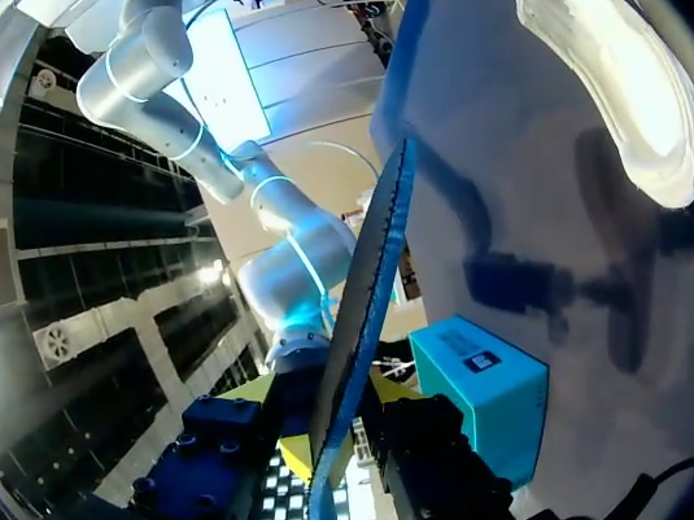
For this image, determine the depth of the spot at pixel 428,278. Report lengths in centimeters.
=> 82.6 centimeters
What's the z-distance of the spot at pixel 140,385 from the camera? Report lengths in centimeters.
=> 359.0 centimeters
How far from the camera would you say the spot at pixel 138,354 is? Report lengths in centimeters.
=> 377.4 centimeters
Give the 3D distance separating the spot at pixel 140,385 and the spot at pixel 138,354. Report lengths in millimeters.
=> 603 millimeters
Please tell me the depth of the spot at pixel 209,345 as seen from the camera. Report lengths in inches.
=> 227.3 inches
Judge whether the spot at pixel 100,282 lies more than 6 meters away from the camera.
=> no
